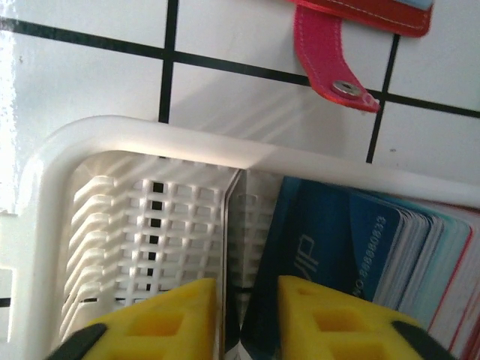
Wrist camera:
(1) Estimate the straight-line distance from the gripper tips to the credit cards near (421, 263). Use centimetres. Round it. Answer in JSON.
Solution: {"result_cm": 6}
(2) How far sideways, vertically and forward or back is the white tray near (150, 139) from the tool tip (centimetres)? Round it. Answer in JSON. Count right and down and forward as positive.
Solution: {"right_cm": -2, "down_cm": -5, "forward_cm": 0}
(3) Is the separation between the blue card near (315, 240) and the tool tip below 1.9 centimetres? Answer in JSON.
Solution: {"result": false}
